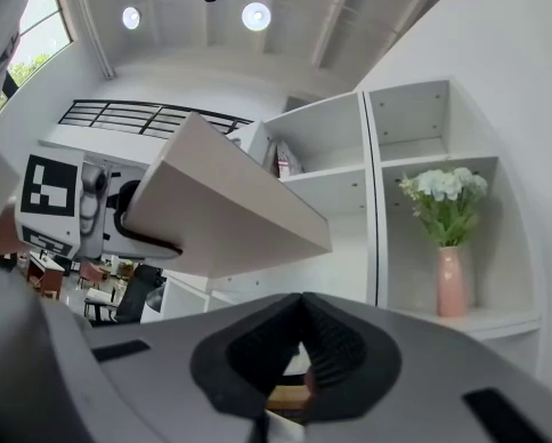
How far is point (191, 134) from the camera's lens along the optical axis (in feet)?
0.35

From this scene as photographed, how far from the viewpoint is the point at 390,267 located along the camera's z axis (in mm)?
422

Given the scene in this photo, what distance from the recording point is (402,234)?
1.400 feet

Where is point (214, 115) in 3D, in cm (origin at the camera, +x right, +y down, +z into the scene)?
(-116.8, -187.5, 276.0)

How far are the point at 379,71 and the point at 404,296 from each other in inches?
71.21

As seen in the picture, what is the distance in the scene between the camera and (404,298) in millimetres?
374

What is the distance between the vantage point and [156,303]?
3.487 ft

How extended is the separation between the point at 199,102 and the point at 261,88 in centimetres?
143.2

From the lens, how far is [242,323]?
0.08m

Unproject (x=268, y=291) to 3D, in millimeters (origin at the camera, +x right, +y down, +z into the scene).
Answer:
(-31, 260, 627)

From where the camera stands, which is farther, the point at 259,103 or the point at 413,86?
the point at 259,103

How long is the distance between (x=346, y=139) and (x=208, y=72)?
4517 millimetres

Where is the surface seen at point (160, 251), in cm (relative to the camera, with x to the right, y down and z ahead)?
(-14.2, 3.9, 19.7)

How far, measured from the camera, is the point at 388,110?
0.42m

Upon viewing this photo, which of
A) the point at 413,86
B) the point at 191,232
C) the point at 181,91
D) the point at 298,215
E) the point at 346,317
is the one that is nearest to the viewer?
the point at 346,317

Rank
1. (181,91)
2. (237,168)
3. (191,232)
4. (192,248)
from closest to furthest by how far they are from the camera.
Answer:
(237,168)
(191,232)
(192,248)
(181,91)

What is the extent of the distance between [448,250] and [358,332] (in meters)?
0.33

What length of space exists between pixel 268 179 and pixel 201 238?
0.317 feet

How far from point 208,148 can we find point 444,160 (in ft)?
1.26

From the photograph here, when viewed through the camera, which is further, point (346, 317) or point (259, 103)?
point (259, 103)

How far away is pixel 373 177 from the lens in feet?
1.00

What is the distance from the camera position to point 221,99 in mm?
3109
